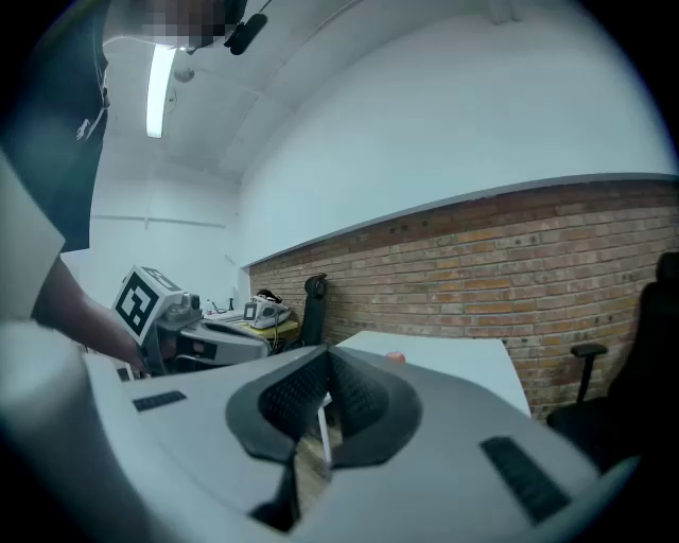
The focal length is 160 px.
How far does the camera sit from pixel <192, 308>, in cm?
About 17.6cm.
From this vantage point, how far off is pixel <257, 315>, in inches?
About 45.4in.
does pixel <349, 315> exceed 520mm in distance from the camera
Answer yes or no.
Yes.
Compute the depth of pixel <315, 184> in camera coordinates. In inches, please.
About 44.2in.
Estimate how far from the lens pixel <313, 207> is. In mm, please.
About 1143mm.
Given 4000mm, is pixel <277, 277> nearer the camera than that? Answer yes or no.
Yes.
